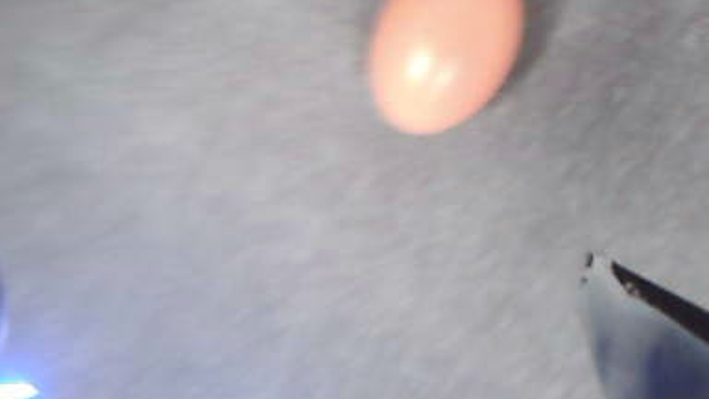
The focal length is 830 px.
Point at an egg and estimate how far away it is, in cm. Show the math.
Pixel: (447, 41)
Endpoints: (372, 40), (521, 40)
Apparent size = 521 - 372 = 149 px
Actual size ≈ 4.5 cm
Depth = focal length · actual size / apparent size = 830 · 4.5 / 149 = 25.1 cm
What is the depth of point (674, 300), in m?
0.115
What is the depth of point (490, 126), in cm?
27.6
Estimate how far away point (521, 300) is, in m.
0.270
